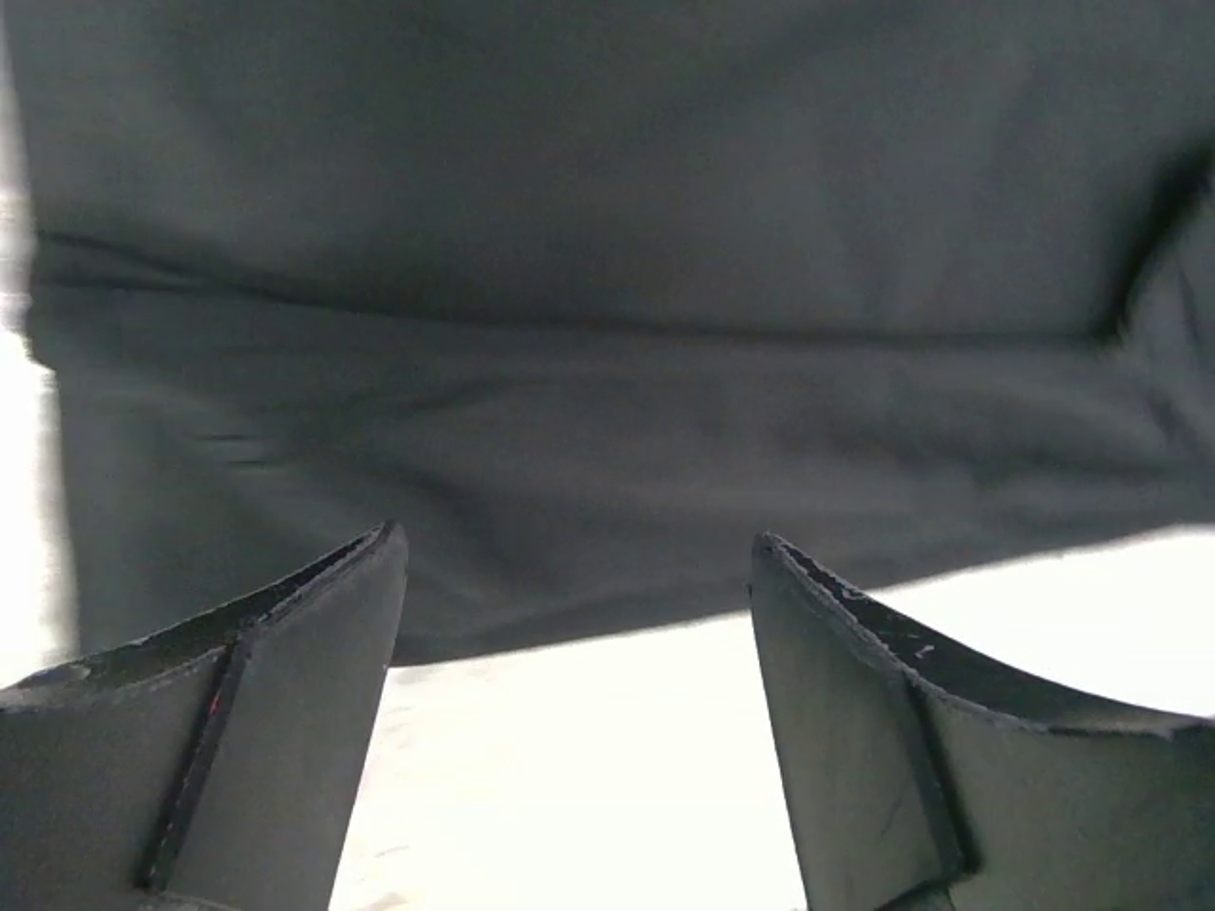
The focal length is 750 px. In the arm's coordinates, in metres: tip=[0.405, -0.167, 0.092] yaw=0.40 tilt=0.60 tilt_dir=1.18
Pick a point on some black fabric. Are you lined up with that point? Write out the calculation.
Black fabric: pixel (597, 293)
Spot straight below the gripper: (465, 406)
Gap right in the image ≈ 0.040 m
Gap up in the image ≈ 0.030 m
Image right, in the arm's axes = (cos(yaw), sin(yaw)) = (cos(0.40), sin(0.40)) = (0.921, 0.389)
Image up, in the arm's axes = (-sin(yaw), cos(yaw)) = (-0.389, 0.921)
Move = gap right × image right + gap up × image up = 0.040 × (0.921, 0.389) + 0.030 × (-0.389, 0.921) = (0.025, 0.043) m
Goal = tip + move = (0.405, -0.167) + (0.025, 0.043) = (0.430, -0.124) m
Distance to move = √(0.025² + 0.043²) = 0.050 m
Lined up (within 0.02 m)? 0.050 ≥ 0.02, so no
